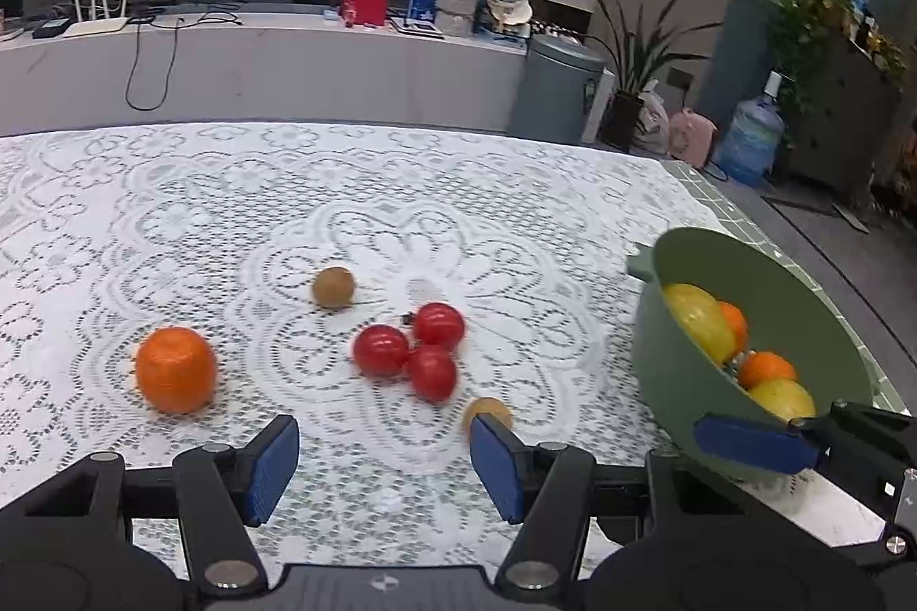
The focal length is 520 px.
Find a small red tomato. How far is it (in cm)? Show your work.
Location: (382, 348)
Opposite edges: (352, 349), (408, 352)
Size in the image = √((408 - 352)² + (352 - 349)²) = 56 px
Actual size ≈ 3.1 cm
Depth = focal length × actual size / size in the image = 520 × 3.1 / 56 = 28.8 cm
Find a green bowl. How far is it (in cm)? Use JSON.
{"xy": [684, 385], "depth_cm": 24.0}
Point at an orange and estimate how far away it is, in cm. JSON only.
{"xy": [176, 363], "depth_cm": 23.3}
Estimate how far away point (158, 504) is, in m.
0.09
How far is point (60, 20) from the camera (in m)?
1.25
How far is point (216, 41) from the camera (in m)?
1.32
